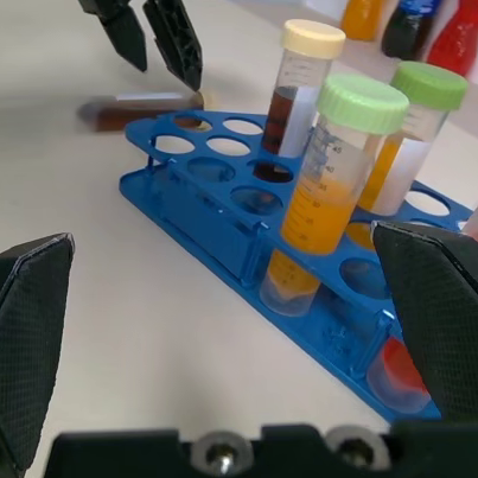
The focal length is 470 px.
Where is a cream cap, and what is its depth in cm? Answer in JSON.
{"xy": [308, 38], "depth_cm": 24.2}
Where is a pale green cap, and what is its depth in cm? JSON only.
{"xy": [356, 101], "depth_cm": 17.3}
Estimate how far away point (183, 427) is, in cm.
18.6
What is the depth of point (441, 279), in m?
0.076
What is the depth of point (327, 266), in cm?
21.1
